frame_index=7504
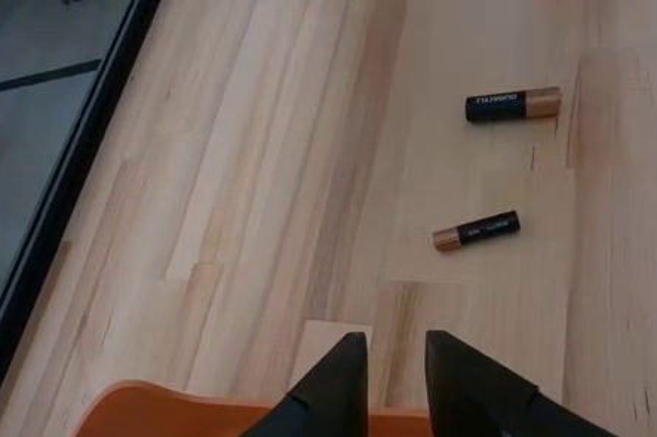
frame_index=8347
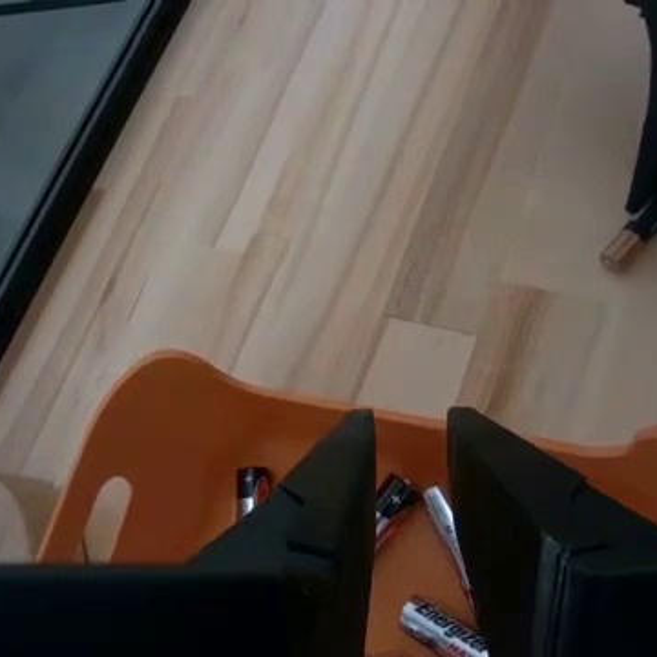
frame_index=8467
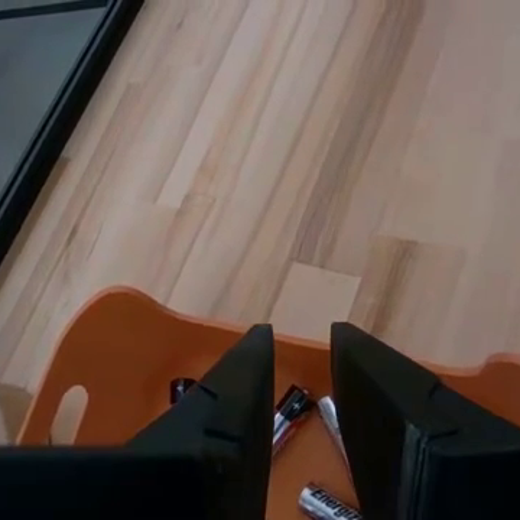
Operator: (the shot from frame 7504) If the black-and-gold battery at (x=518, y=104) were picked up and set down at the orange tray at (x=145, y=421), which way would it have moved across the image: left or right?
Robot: left
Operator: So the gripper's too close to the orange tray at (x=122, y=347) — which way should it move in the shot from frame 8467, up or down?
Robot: up
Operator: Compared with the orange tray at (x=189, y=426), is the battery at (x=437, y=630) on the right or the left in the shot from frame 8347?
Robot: right
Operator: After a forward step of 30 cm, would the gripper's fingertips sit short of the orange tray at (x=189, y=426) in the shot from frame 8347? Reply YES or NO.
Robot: NO
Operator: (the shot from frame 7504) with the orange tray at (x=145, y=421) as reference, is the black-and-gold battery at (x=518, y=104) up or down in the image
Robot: up
